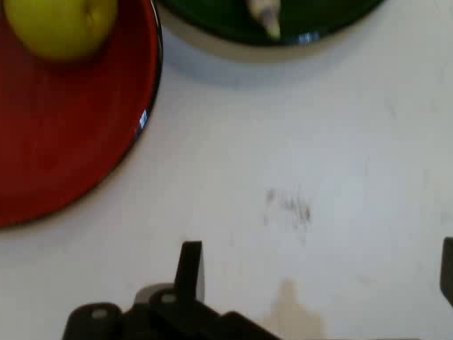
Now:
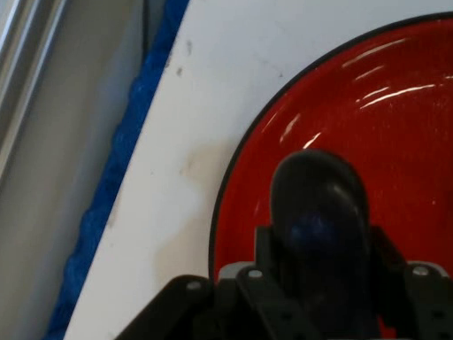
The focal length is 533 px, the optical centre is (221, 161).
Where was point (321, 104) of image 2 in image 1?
out of view
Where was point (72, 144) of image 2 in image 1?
out of view
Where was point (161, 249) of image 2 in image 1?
out of view
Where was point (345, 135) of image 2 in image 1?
out of view
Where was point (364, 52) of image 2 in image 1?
out of view
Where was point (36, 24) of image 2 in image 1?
out of view
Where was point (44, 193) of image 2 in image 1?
out of view
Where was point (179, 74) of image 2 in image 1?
out of view
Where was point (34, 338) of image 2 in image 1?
out of view
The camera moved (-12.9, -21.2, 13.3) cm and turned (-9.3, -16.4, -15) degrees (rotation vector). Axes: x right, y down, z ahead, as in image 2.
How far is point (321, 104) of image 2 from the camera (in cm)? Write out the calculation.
Same point in image 1: out of view, so can't triangulate
Depth by eye ≈ 28.7 cm
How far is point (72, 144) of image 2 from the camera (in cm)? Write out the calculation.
Same point in image 1: out of view, so can't triangulate
Depth by eye ≈ 51.5 cm
